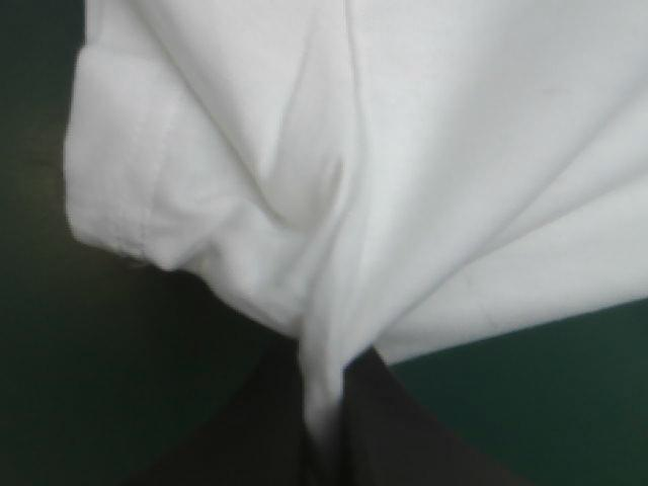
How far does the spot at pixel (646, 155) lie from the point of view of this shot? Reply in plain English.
The spot at pixel (646, 155) appears at a camera distance of 15.3 cm.
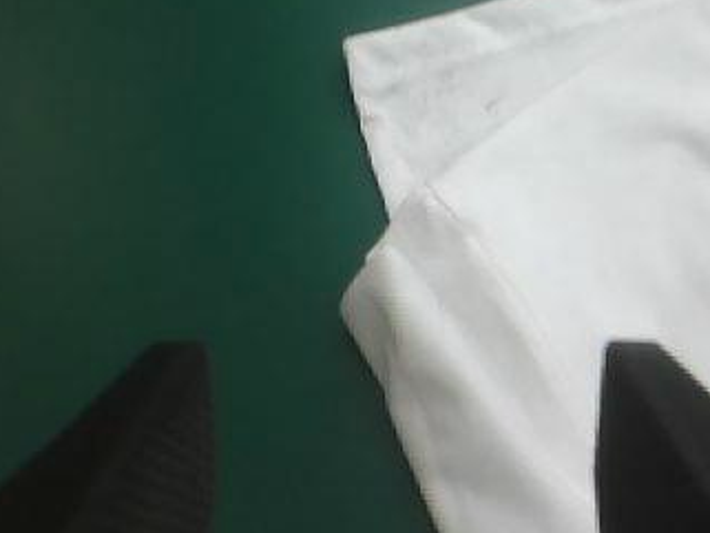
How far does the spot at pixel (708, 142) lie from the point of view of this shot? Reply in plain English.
The spot at pixel (708, 142) appears at a camera distance of 37.6 cm.
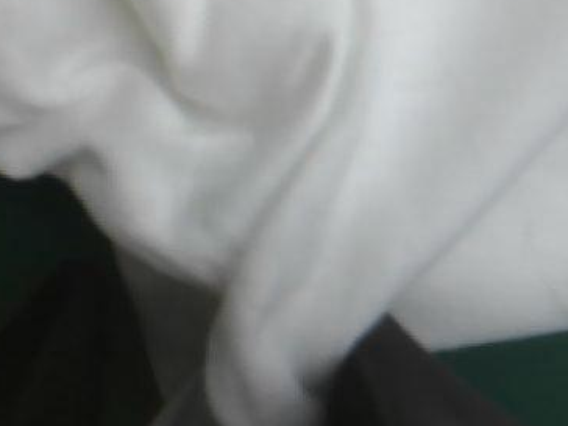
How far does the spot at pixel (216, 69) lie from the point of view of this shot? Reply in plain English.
The spot at pixel (216, 69) appears at a camera distance of 9.3 cm.
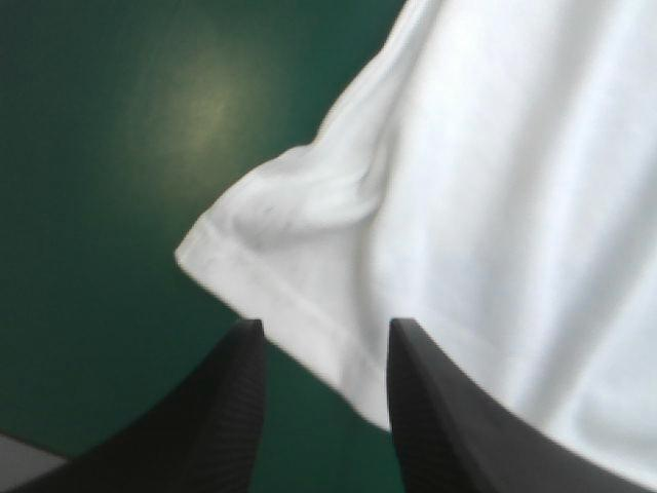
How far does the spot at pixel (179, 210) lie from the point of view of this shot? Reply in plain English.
The spot at pixel (179, 210) appears at a camera distance of 20.4 cm.
